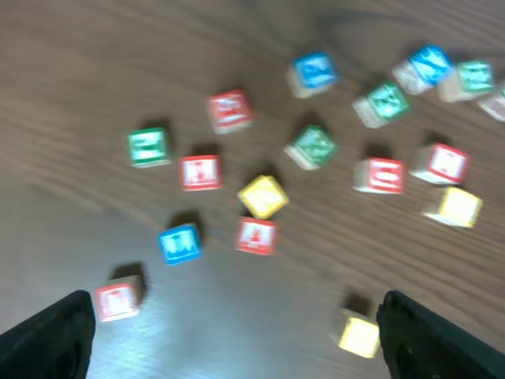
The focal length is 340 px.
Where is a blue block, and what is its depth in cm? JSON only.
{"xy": [179, 240], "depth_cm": 30.8}
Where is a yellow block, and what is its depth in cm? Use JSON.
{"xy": [461, 204], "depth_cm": 32.2}
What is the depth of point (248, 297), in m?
0.340
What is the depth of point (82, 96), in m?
0.337
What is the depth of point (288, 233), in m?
0.343
